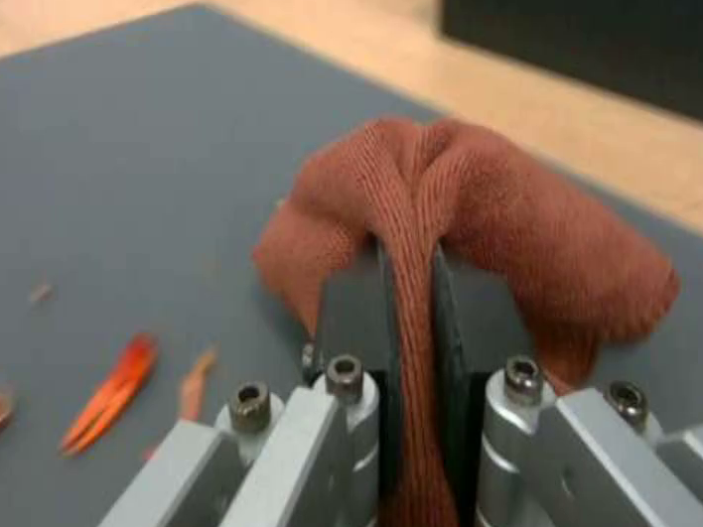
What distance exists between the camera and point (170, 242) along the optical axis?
0.825 feet

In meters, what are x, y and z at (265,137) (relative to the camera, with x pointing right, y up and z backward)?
(-0.058, 0.065, -0.329)

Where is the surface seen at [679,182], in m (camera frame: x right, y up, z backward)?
(0.221, 0.041, -0.315)

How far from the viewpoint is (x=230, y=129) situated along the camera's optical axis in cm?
33.5

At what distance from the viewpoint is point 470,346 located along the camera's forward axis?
0.095 m

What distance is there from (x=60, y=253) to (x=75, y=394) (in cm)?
7.9

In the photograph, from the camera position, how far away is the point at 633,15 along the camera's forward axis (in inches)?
14.54

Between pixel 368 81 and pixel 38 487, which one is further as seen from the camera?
pixel 368 81

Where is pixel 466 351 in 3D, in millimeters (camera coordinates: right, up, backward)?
(22, -13, -94)

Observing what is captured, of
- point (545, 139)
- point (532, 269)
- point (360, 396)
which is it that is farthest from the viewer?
point (545, 139)

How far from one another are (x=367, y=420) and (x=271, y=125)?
0.909ft

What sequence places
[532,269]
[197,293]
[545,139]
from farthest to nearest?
[545,139]
[197,293]
[532,269]

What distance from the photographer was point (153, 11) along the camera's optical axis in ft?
1.683

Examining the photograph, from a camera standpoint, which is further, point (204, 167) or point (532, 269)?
point (204, 167)

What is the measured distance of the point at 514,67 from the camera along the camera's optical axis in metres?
0.436

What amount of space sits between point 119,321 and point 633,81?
0.399 meters

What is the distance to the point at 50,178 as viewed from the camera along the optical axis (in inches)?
11.40

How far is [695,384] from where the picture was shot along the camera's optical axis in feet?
0.644

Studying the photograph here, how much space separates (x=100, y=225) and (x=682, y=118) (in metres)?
0.429

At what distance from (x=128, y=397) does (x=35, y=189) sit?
15.4cm

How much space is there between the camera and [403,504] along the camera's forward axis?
0.100 m

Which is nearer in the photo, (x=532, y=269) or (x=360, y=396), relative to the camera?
(x=360, y=396)

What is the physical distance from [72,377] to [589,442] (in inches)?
7.53
